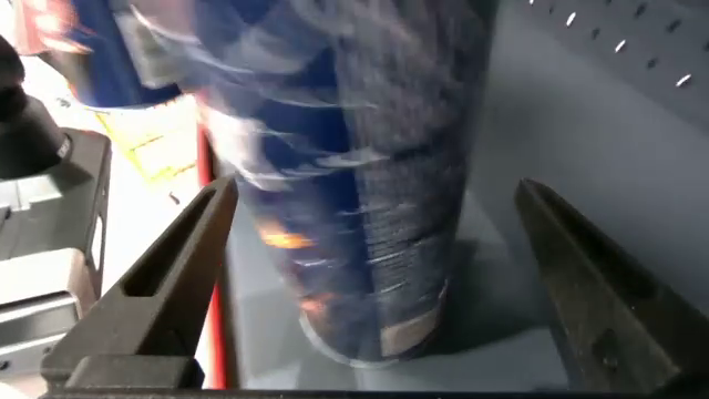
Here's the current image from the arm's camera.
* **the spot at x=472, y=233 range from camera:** 0.201 meters
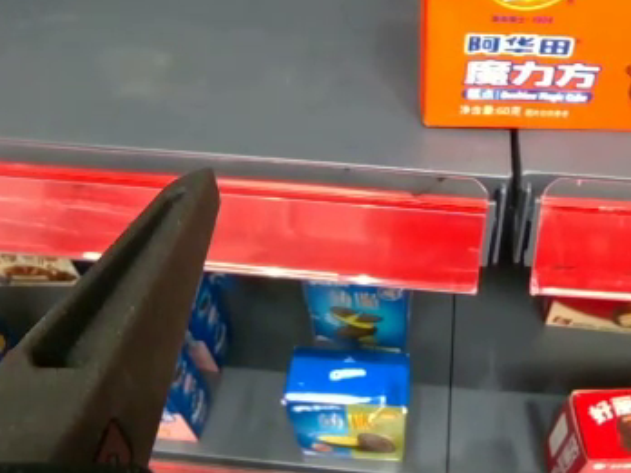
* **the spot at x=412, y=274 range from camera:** 0.233 meters
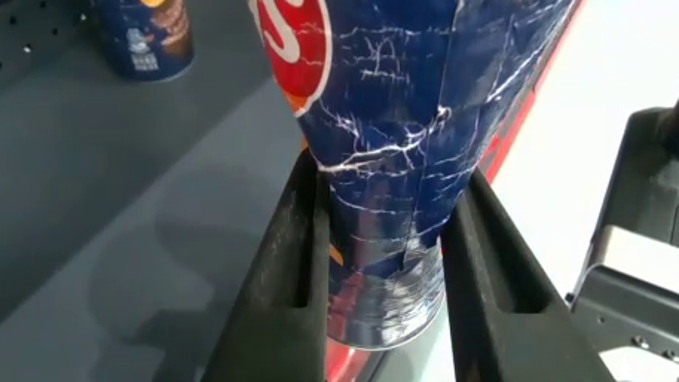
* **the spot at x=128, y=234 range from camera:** 0.296 meters
